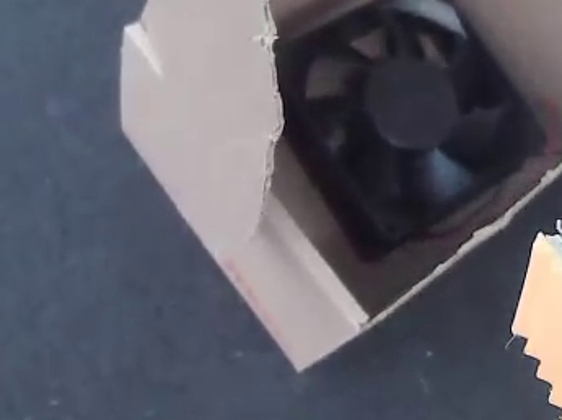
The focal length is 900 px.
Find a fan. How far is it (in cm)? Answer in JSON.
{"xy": [404, 116], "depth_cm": 34.3}
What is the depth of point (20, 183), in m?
0.364
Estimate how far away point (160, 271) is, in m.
0.354
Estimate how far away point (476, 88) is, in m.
0.369
